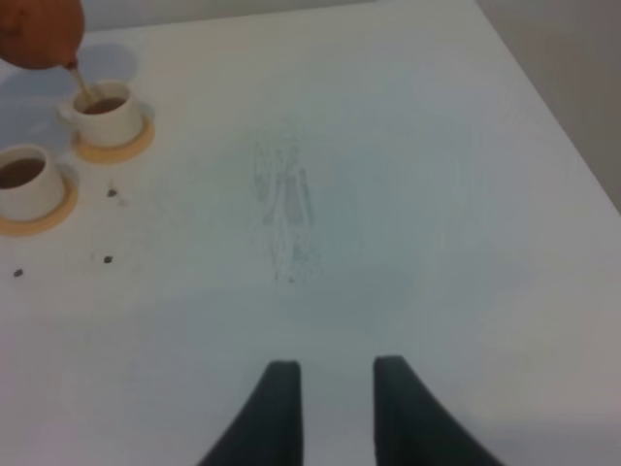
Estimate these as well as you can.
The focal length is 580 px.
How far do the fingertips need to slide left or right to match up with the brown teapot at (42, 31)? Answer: Measured sideways from the fingers, the position of the brown teapot at (42, 31) is 19.3 centimetres left.
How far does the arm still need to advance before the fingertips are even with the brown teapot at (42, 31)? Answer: The forward distance from the fingertips along the tool axis to the brown teapot at (42, 31) is 34.6 centimetres.
